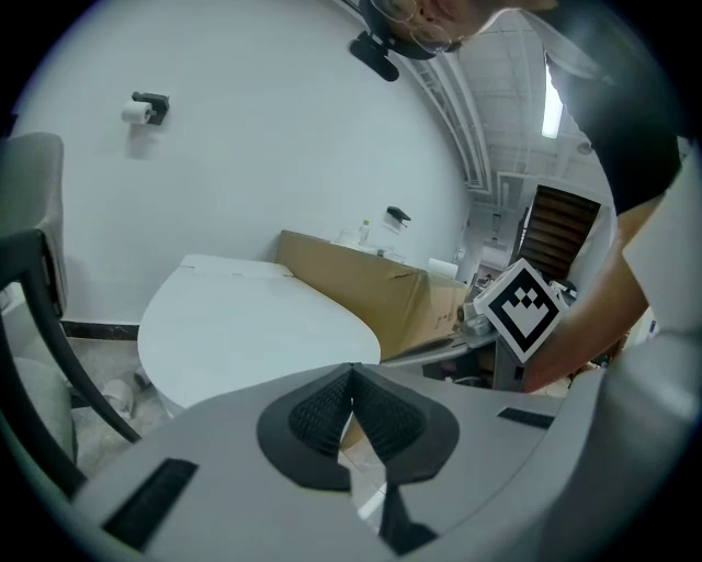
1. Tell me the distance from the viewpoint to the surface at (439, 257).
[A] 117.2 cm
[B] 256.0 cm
B
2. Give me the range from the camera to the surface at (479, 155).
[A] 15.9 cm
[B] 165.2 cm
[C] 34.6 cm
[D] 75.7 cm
B
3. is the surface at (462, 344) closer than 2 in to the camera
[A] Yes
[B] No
B
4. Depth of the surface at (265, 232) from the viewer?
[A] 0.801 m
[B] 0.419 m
A
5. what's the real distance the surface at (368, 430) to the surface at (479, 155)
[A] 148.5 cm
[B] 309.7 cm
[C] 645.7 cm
B
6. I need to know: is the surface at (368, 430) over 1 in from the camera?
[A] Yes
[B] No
A
